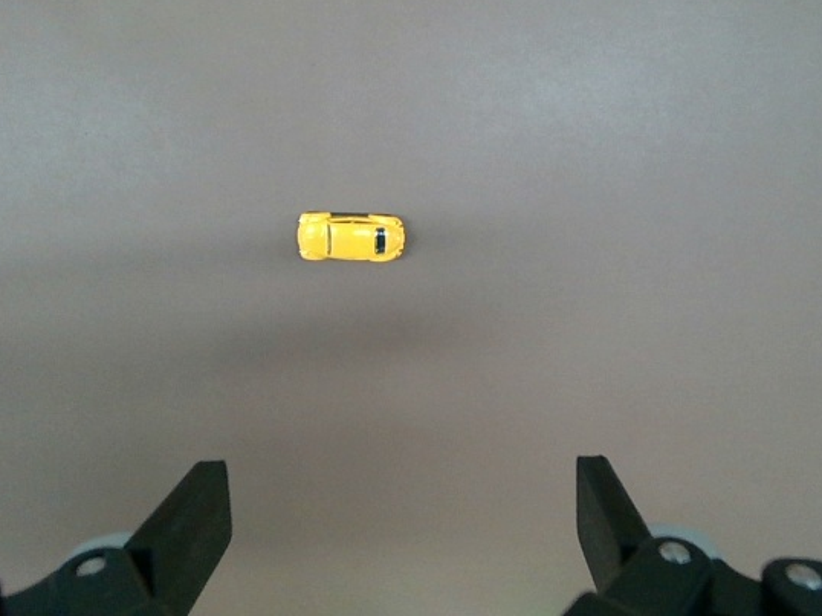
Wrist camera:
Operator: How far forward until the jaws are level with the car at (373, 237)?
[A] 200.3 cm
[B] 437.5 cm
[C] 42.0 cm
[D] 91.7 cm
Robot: C
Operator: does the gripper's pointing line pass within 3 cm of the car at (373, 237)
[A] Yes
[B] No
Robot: B
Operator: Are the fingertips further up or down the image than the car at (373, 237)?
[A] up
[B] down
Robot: B
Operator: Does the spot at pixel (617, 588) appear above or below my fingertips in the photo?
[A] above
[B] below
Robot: B
